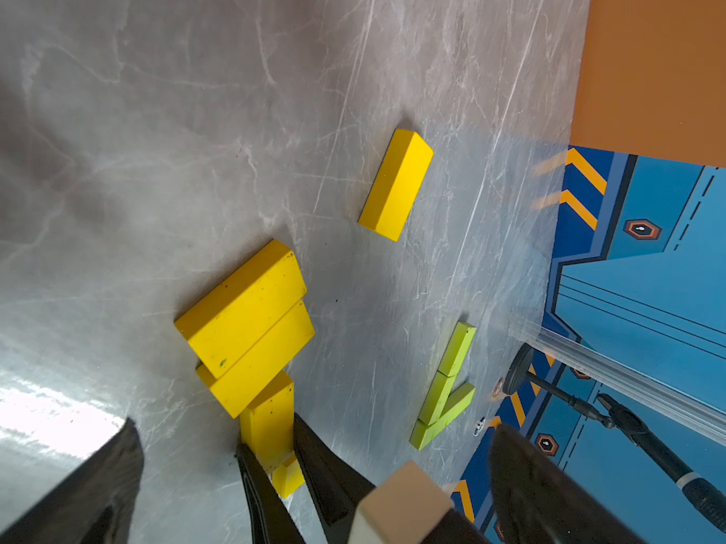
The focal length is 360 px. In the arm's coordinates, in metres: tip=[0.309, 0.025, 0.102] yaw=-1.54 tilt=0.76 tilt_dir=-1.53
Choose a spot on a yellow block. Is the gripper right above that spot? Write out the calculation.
Yellow block: pixel (410, 154)
Going straight down, the gripper lands at: (177, 300)
Gap right in the image ≈ 0.144 m
Gap up in the image ≈ 0.037 m
Image right, in the arm's axes = (cos(yaw), sin(yaw)) = (cos(-1.54), sin(-1.54)) = (0.031, -1.000)
Image up, in the arm's axes = (-sin(yaw), cos(yaw)) = (1.000, 0.031)
Move = gap right × image right + gap up × image up = 0.144 × (0.031, -1.000) + 0.037 × (1.000, 0.031) = (0.041, -0.143) m
New position = tip + move = (0.309, 0.025) + (0.041, -0.143) = (0.350, -0.118) m
Length of the move = √(0.041² + (-0.143)²) = 0.149 m
Lined up (within 0.02 m)? 0.149 ≥ 0.02, so no
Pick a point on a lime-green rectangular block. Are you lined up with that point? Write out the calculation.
Lime-green rectangular block: pixel (424, 433)
Going straight down, the gripper lands at: (177, 300)
Gap right in the image ≈ 0.245 m
Gap up in the image ≈ -0.293 m
Image right, in the arm's axes = (cos(yaw), sin(yaw)) = (cos(-1.54), sin(-1.54)) = (0.031, -1.000)
Image up, in the arm's axes = (-sin(yaw), cos(yaw)) = (1.000, 0.031)
Move = gap right × image right + gap up × image up = 0.245 × (0.031, -1.000) + (-0.293) × (1.000, 0.031) = (-0.285, -0.254) m
New position = tip + move = (0.309, 0.025) + (-0.285, -0.254) = (0.024, -0.229) m
Length of the move = √((-0.285)² + (-0.254)²) = 0.382 m
Lined up (within 0.02 m)? 0.382 ≥ 0.02, so no
